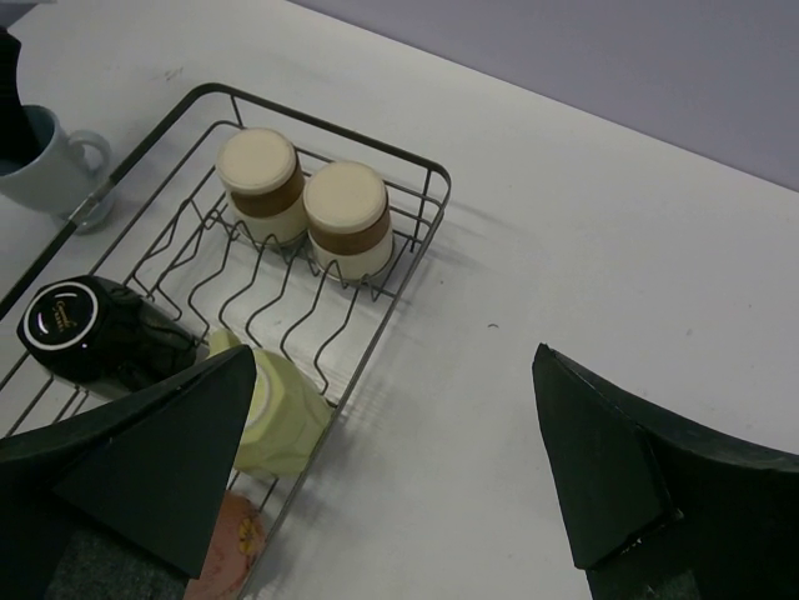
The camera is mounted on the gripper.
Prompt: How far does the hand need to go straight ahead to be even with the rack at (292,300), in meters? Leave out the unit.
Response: 0.212

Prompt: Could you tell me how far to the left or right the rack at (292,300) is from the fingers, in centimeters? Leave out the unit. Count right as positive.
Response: -10.7

